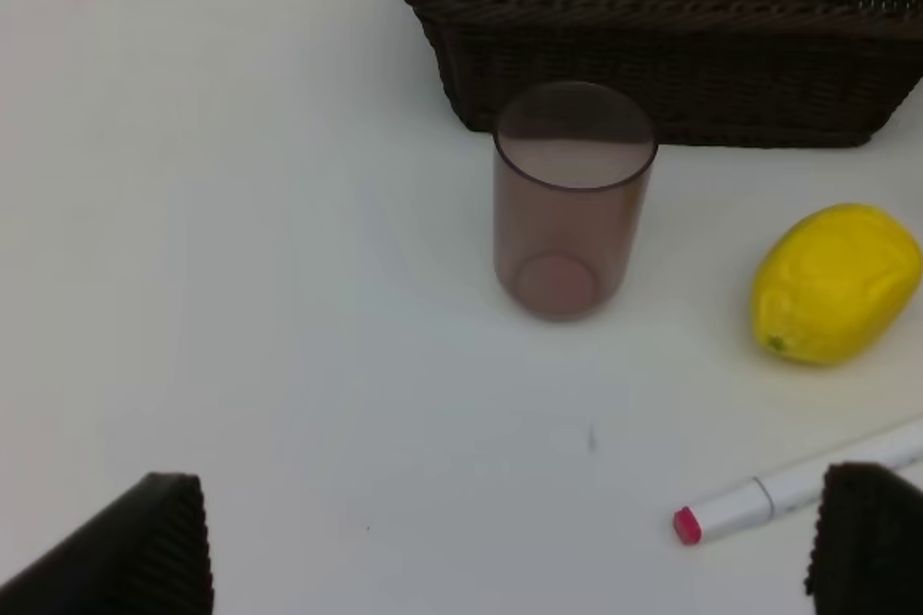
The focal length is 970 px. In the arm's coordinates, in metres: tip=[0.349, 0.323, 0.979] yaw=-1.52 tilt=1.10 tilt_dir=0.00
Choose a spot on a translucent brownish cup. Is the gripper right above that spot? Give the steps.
Translucent brownish cup: at (572, 203)
Where the gripper would land: below the image
Gap right in the image ≈ 0.047 m
Gap up in the image ≈ 0.207 m
Image right, in the arm's axes = (cos(yaw), sin(yaw)) = (cos(-1.52), sin(-1.52)) = (0.051, -0.999)
Image up, in the arm's axes = (-sin(yaw), cos(yaw)) = (0.999, 0.051)
Move = gap right × image right + gap up × image up = 0.047 × (0.051, -0.999) + 0.207 × (0.999, 0.051) = (0.209, -0.036) m
Goal = tip + move = (0.349, 0.323) + (0.209, -0.036) = (0.558, 0.287) m
Length of the move = √(0.209² + (-0.036)²) = 0.212 m
Lined up (within 0.02 m)? 0.212 ≥ 0.02, so no
